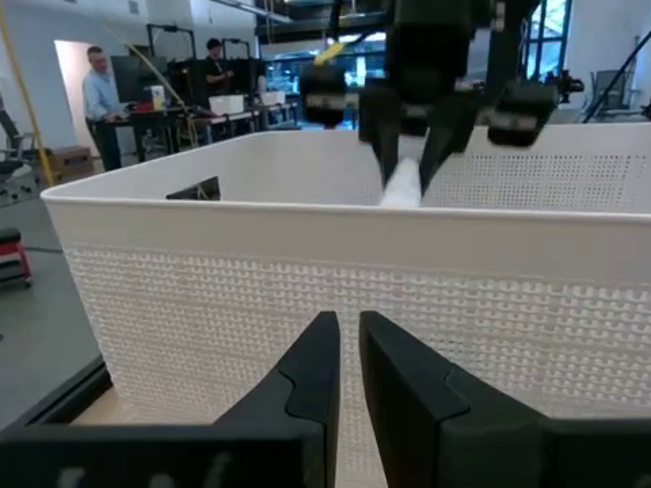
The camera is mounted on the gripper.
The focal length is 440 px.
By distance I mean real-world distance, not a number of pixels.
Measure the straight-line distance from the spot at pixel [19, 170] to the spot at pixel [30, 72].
1.20m
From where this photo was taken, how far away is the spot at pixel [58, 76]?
5.01m
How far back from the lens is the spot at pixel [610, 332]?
0.15m
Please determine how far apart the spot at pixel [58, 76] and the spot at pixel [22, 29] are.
0.57m
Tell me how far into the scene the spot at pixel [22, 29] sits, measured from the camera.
4.71m
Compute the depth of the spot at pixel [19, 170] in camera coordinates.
4.56m
